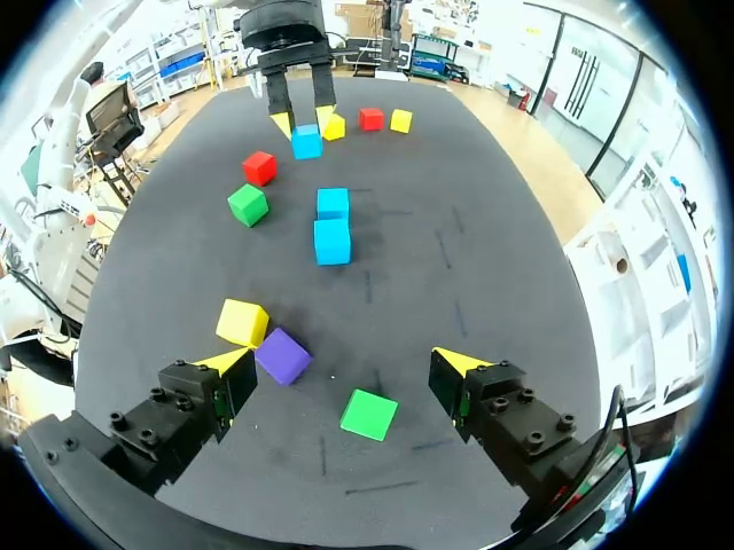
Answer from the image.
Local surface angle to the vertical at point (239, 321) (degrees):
89°
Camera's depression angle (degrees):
62°
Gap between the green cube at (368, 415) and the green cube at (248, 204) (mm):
189 mm
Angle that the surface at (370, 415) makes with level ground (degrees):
0°
